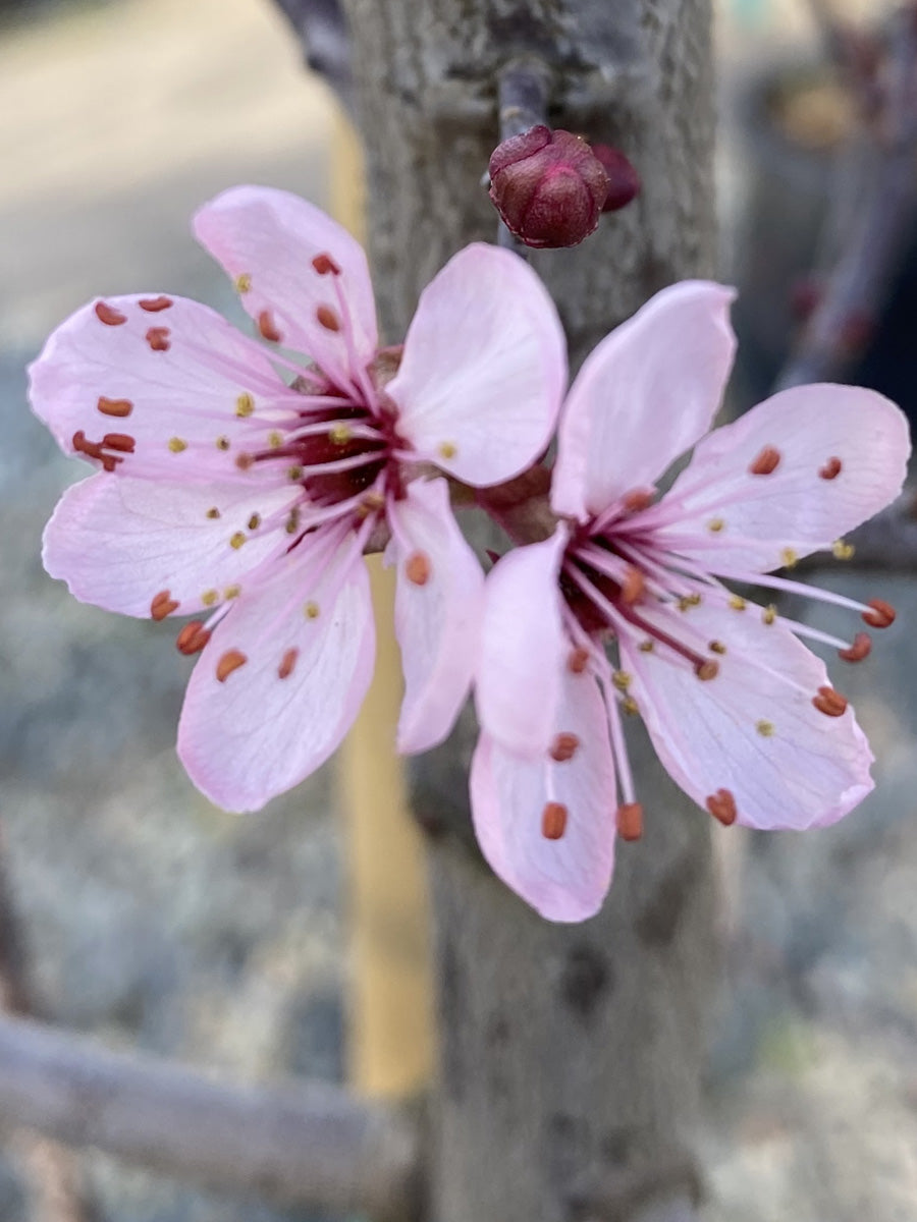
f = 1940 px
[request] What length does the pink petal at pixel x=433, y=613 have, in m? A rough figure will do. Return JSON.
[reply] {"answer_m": 0.01}
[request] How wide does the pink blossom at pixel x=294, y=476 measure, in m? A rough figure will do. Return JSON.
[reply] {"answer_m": 0.02}
